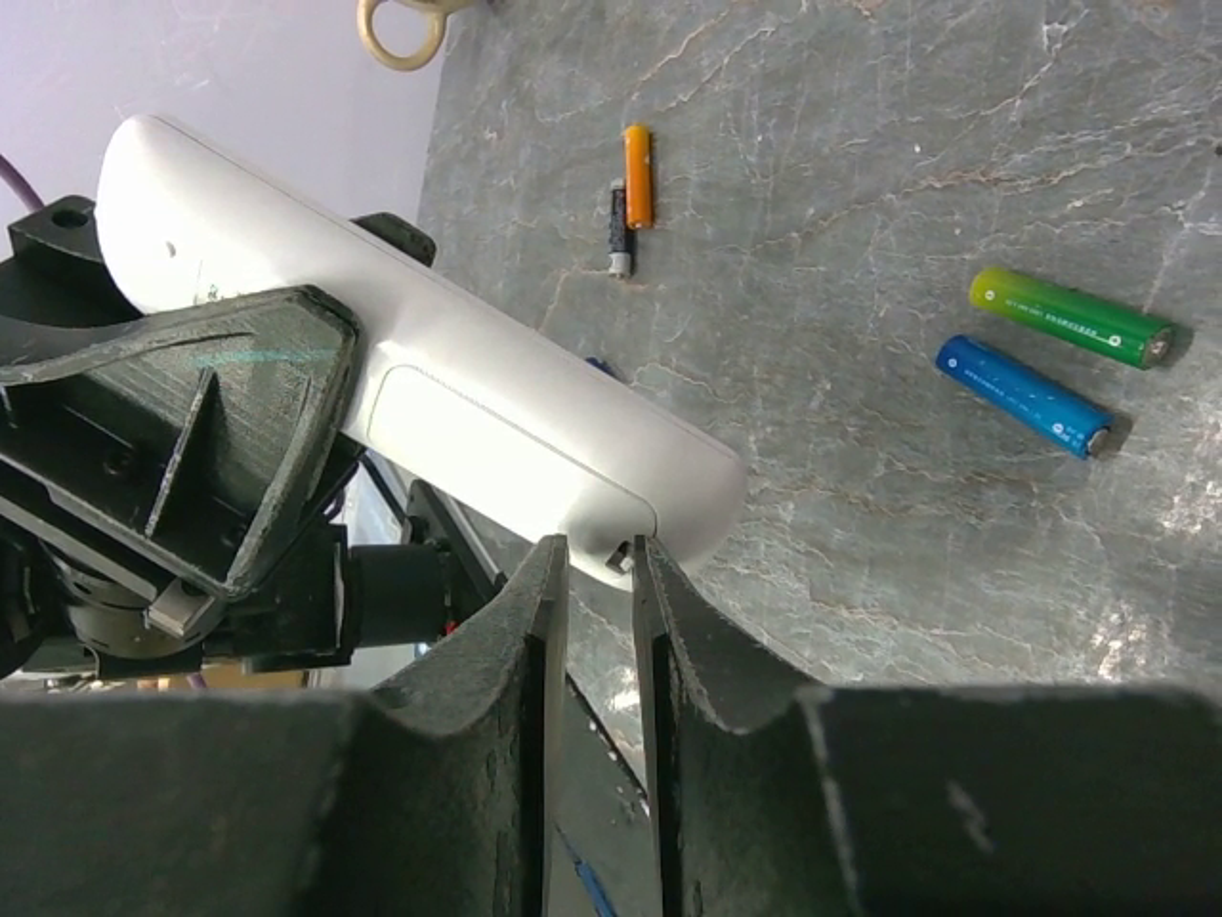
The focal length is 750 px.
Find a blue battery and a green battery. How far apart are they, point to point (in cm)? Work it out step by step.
Blue battery: at (1054, 411), depth: about 16.2 cm
Green battery: at (1083, 319), depth: about 15.7 cm
Difference in the image plane: about 2.0 cm
Depth difference = 16.2 - 15.7 = 0.5 cm
Distance = sqrt(difference in the image plane^2 + depth difference^2) = sqrt(2.0^2 + 0.5^2) = 2.1 cm
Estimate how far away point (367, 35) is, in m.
0.460
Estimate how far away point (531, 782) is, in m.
0.081
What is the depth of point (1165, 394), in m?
0.152
